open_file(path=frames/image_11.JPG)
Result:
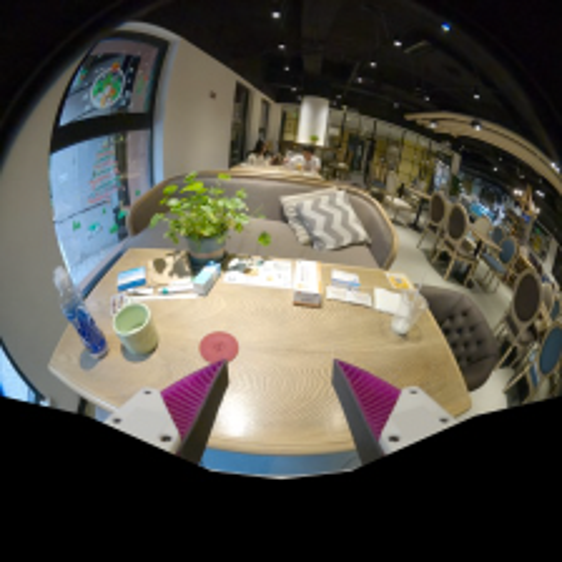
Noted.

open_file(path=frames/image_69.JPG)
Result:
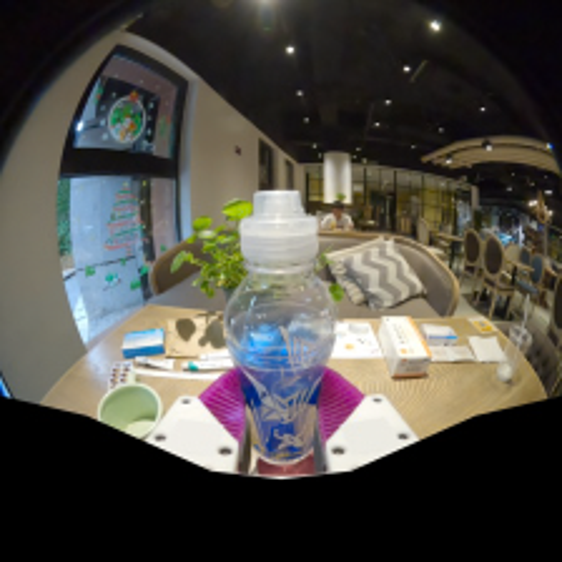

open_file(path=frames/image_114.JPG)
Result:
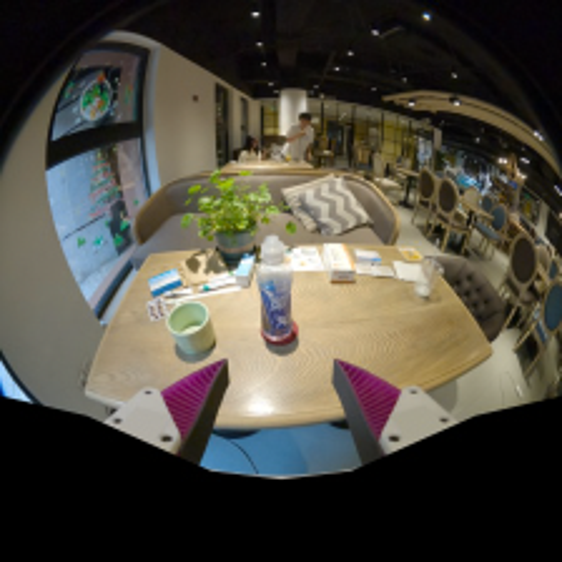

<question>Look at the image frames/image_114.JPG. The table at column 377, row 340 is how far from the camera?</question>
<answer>0.489 m</answer>
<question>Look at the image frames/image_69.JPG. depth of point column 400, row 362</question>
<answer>0.328 m</answer>
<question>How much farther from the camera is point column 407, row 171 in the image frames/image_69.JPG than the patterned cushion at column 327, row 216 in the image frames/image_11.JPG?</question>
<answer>3.568 m</answer>
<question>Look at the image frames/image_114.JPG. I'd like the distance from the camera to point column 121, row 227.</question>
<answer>1.298 m</answer>
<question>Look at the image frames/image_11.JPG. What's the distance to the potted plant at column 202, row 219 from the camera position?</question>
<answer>0.587 m</answer>
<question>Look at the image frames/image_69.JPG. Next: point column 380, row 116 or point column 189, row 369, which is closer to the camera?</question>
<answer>point column 189, row 369</answer>
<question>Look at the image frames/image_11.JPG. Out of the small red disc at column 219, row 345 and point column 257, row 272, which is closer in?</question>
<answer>the small red disc at column 219, row 345</answer>
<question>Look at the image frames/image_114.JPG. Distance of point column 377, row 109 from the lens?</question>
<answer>4.234 m</answer>
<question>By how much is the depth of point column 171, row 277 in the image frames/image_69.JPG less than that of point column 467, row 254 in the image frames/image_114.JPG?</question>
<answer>0.976 m</answer>
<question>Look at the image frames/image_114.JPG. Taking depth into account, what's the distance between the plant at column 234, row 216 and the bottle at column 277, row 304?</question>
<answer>0.344 m</answer>
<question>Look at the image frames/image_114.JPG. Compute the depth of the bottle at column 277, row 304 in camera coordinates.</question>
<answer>0.414 m</answer>
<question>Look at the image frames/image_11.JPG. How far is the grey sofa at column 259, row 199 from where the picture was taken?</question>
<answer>1.601 m</answer>
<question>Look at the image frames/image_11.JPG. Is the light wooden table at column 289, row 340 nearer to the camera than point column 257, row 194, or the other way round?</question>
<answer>the light wooden table at column 289, row 340</answer>
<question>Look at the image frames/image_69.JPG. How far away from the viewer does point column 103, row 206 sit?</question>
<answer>0.899 m</answer>
